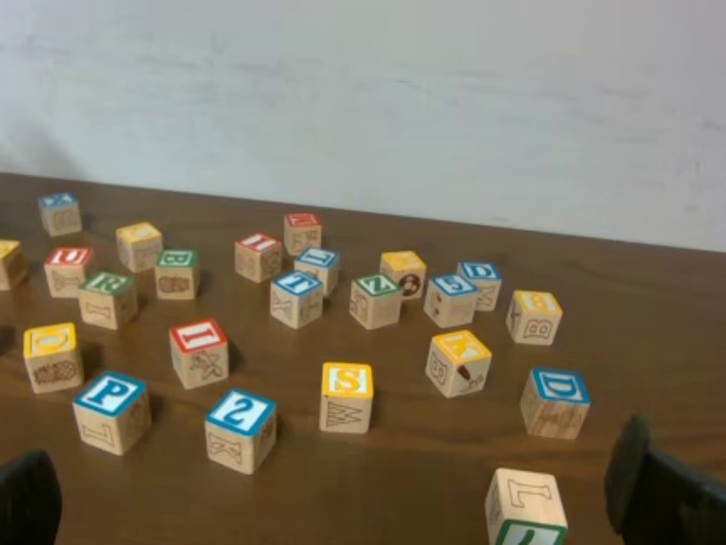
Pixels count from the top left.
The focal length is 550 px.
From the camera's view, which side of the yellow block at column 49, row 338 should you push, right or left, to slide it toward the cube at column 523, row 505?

left

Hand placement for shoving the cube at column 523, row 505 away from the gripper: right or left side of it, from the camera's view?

left

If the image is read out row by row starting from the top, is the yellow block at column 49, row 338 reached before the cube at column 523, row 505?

yes

